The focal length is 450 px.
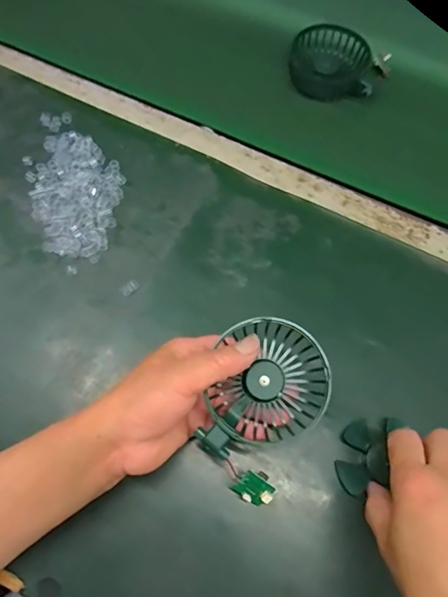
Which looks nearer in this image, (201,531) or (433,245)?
(201,531)

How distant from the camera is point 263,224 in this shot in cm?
44.3

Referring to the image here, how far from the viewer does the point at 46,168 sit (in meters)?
0.456

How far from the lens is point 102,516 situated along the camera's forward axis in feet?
1.122

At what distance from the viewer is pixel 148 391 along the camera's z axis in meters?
0.296

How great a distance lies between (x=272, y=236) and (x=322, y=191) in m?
0.078

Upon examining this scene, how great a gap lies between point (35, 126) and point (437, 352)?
0.452 meters

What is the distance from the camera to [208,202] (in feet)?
1.466

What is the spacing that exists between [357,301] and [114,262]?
0.745 ft

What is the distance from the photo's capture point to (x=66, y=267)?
421mm

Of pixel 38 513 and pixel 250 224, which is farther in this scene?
pixel 250 224

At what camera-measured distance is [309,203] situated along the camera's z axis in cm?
45.3

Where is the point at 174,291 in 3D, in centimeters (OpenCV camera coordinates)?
(-4.5, -0.7, 41.6)

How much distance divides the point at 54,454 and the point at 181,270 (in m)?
0.195

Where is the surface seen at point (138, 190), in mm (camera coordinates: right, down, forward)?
(-85, -108, 453)

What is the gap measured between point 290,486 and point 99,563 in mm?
153

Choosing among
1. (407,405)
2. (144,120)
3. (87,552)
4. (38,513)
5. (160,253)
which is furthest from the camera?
(144,120)

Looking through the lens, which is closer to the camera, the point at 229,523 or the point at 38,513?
the point at 38,513

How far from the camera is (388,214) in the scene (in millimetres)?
454

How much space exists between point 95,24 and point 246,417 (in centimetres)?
63.0

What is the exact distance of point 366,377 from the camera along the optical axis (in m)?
0.389

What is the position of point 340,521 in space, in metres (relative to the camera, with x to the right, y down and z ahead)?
(0.090, 0.173, 0.353)

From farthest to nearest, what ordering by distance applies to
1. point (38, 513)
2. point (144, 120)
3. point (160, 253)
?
point (144, 120) > point (160, 253) > point (38, 513)
